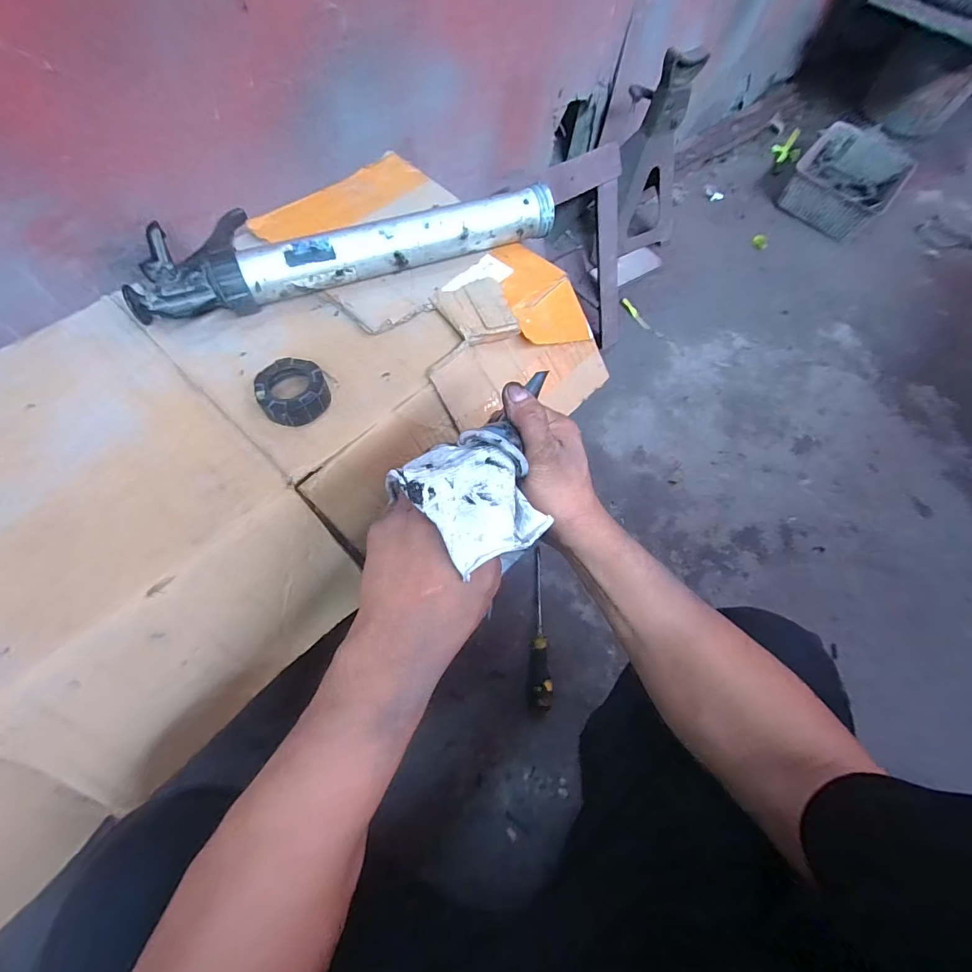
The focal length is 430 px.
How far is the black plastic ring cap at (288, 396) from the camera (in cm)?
43.2
